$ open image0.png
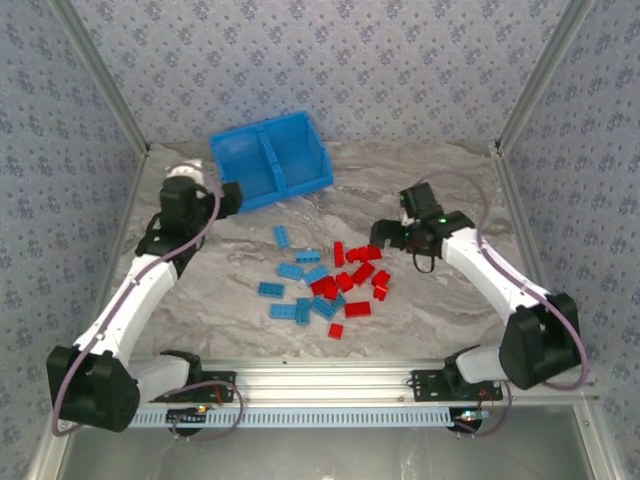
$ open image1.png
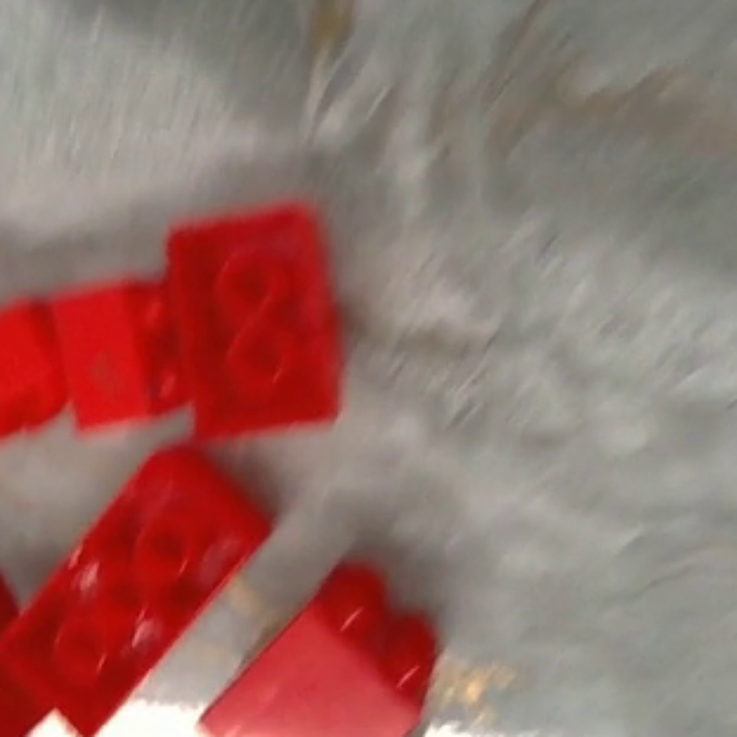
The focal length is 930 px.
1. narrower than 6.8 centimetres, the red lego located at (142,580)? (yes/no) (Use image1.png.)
yes
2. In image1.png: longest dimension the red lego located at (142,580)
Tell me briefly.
Around 6.9 centimetres long.
